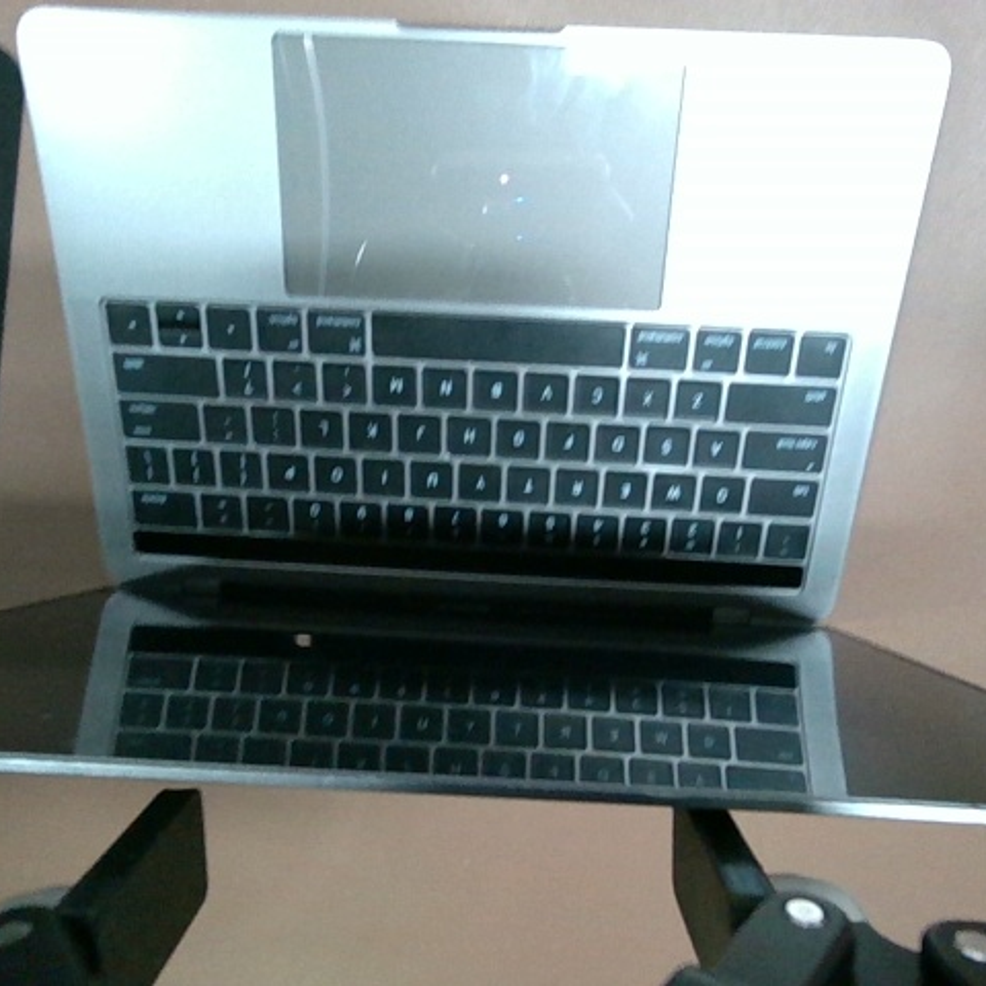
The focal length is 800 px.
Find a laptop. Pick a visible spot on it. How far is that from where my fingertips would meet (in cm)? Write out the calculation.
Where the fingertips would meet: pixel (443, 802), depth: about 16.4 cm
Laptop: pixel (479, 337), depth: about 29.2 cm
Ahead = object depth - fingertip depth = 29.2 - 16.4 = 12.8 cm
Right of the fingertips: about 0.5 cm
Down from the fingertips: about -12.2 cm
Straight-line distance = sqrt(ahead^2 + right^2 + down^2) = sqrt(12.8^2 + 0.5^2 + (-12.2)^2) = 17.7 cm
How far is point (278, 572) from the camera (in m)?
0.332
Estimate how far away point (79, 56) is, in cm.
26.4
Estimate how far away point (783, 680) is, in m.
0.234
